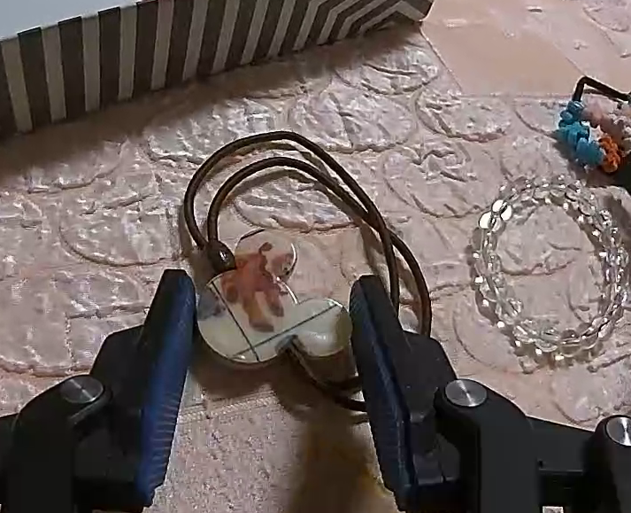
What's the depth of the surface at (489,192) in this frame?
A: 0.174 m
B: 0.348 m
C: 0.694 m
A: 0.174 m
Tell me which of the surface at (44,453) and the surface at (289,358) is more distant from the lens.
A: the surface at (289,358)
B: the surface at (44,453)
A: the surface at (289,358)
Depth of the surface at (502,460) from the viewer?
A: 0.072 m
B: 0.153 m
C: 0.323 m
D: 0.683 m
A: 0.072 m
